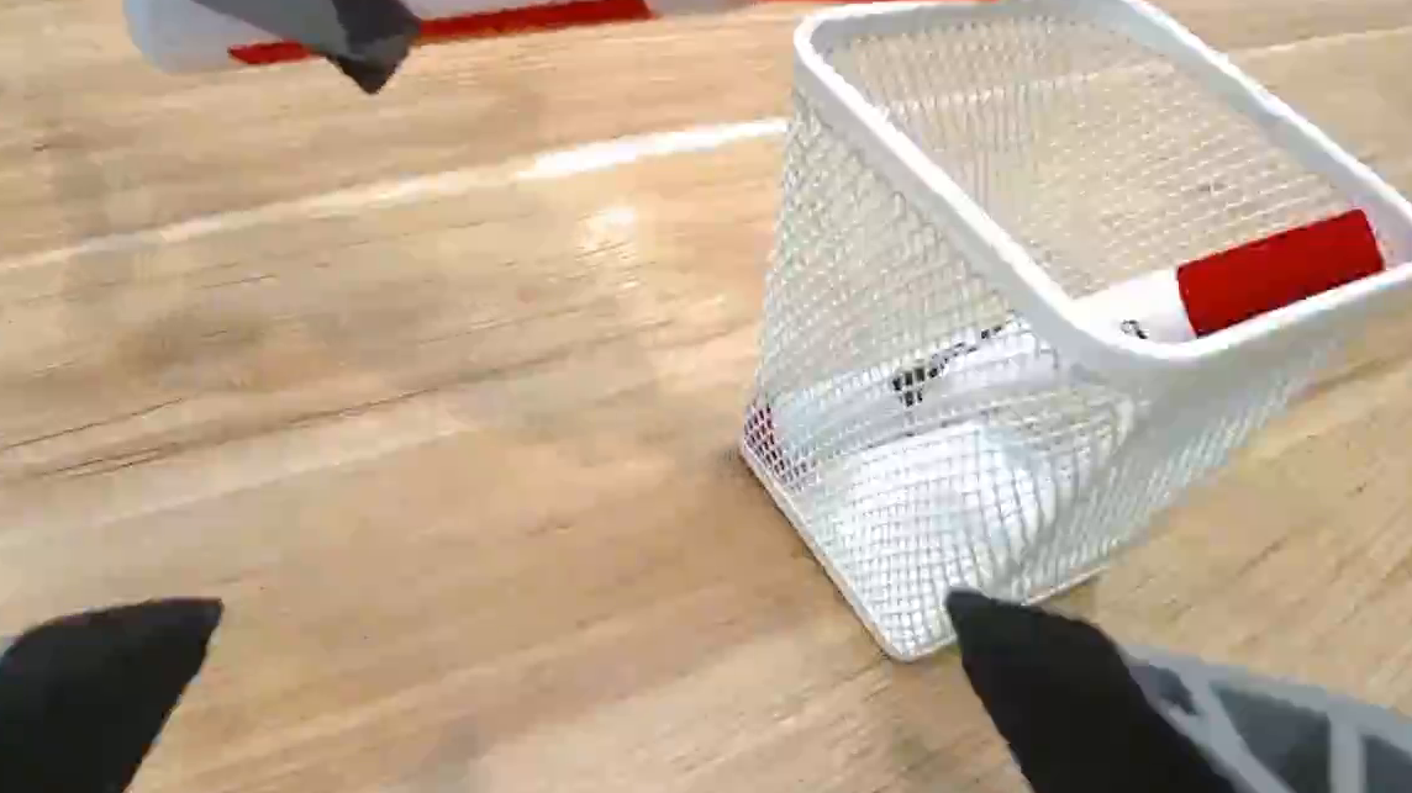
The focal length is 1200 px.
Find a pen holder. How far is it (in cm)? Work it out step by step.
Pixel: (996, 163)
Edges: (759, 476), (1216, 55)
Size in pixels = sqrt((1216 - 759)^2 + (476 - 55)^2) = 621 px
Physical size ≈ 13.2 cm
Distance from the camera = focal length * physical size / size in pixels = 1200 * 13.2 / 621 = 25.5 cm
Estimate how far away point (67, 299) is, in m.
0.296
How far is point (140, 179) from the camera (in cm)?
33.3
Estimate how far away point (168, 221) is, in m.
0.322
